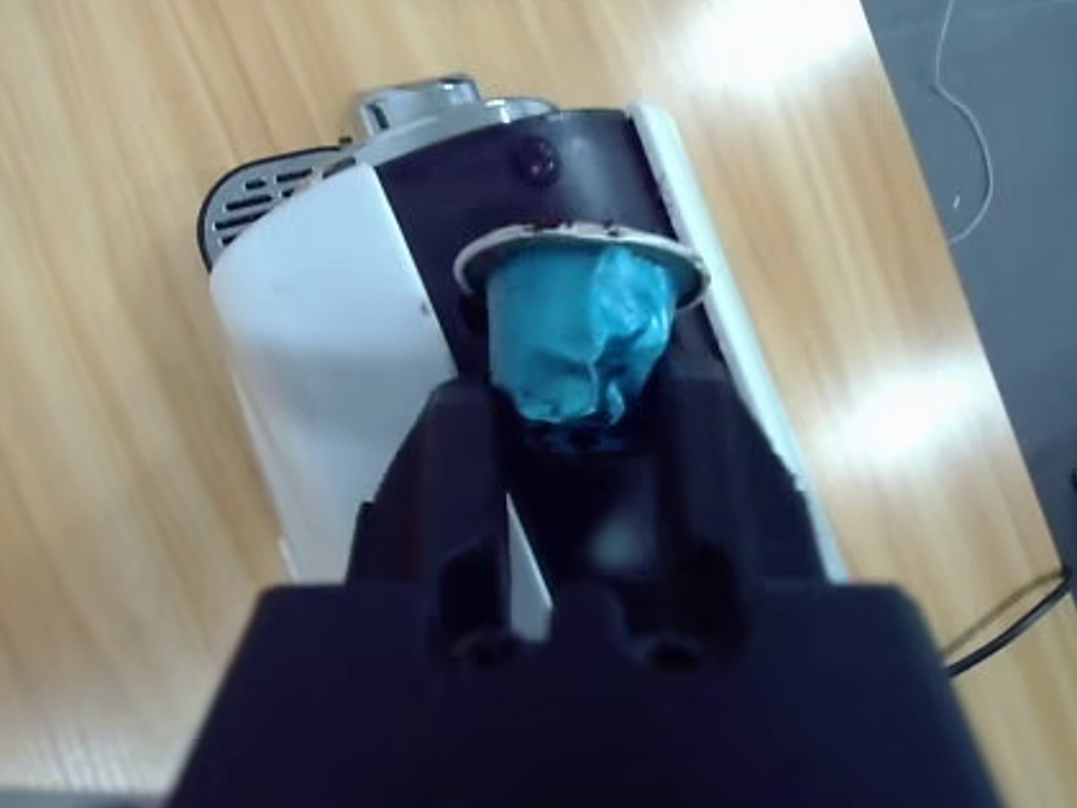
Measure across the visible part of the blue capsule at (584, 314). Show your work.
Actual size ≈ 2.7 cm
Edge pixels: (581, 225), (590, 429)
Size in pixels = √((590 - 581)² + (429 - 225)²) = 204 px
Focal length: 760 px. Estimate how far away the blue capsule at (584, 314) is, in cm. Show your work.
Depth = focal length · actual size / size in pixels = 760 · 2.7 / 204 = 10.1 cm
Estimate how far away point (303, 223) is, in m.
0.120
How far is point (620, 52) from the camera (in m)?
0.392
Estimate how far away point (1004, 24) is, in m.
1.694
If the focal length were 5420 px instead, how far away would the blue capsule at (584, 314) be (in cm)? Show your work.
Depth = focal length · actual size / size in pixels = 5420 · 2.7 / 204 = 71.7 cm
